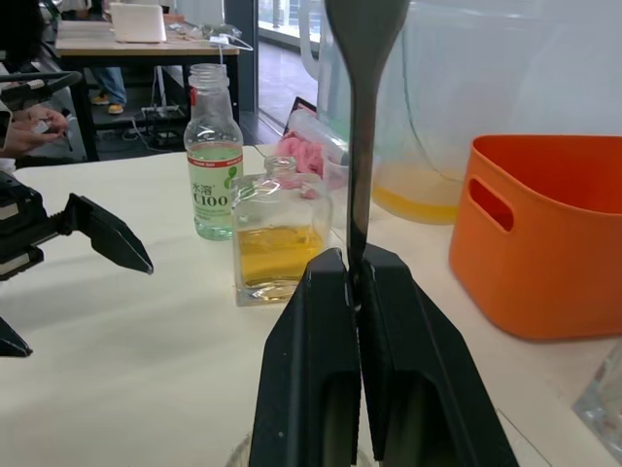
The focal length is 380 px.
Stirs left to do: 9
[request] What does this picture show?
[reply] A black robot gripper holds a metal utensil upright over a pale table with bottles, a clear pitcher and an orange container on it.
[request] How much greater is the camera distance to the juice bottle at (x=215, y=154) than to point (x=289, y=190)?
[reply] around 6.5 centimeters
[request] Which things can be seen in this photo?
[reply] Gripper, metal utensil, glass bottles, clear pitcher, orange container, table
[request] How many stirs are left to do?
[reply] 9 stirs
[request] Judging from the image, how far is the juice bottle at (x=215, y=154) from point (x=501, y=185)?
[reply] around 28.6 centimeters
